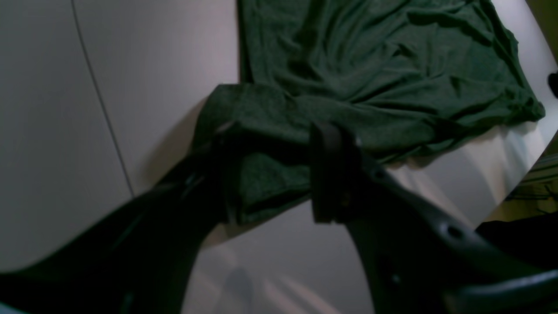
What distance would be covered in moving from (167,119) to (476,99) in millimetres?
389

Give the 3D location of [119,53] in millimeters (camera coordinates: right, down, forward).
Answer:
(-116, -74, 165)

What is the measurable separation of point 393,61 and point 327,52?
0.104 meters

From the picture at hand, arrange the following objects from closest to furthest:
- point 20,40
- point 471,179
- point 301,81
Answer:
point 20,40 → point 301,81 → point 471,179

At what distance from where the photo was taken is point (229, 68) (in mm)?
198

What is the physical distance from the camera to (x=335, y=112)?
0.218m

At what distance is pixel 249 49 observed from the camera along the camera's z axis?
0.207 metres

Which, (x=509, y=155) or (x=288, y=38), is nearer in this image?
(x=288, y=38)

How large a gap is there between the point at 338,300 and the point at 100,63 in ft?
0.801

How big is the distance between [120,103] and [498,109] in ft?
1.482

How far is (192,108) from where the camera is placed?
177 millimetres

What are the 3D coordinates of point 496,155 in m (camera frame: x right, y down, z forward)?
(0.310, -0.005, 0.342)

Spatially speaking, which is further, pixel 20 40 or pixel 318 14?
pixel 318 14

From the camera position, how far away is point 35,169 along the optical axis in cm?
13.1

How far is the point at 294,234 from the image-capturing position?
18.5 cm

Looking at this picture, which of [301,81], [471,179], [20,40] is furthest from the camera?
[471,179]

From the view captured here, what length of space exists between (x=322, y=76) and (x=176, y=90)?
13.1 cm

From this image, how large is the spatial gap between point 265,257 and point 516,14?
0.812 m

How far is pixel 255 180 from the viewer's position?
0.581 feet

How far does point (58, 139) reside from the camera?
13.9 cm

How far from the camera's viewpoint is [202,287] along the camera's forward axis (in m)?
0.150

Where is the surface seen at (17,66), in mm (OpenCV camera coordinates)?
(-161, -56, 139)
